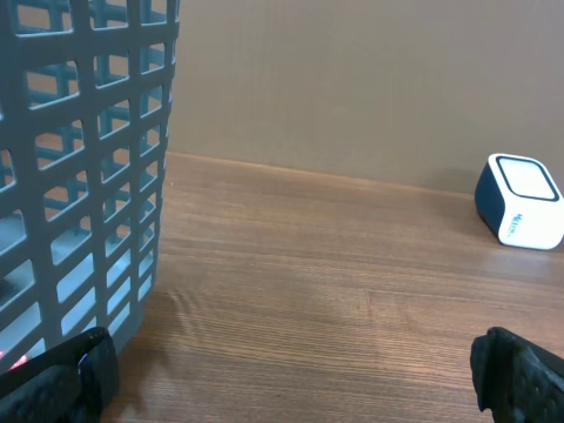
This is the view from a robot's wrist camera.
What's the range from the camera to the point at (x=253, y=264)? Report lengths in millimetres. I'd say 401 millimetres.
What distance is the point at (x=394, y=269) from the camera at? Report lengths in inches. The depth is 16.6 inches.
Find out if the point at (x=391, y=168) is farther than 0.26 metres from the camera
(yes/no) Yes
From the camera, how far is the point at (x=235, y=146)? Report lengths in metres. 0.626 metres or so.
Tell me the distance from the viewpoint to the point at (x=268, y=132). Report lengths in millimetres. About 608 millimetres from the camera.
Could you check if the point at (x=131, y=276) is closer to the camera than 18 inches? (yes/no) Yes
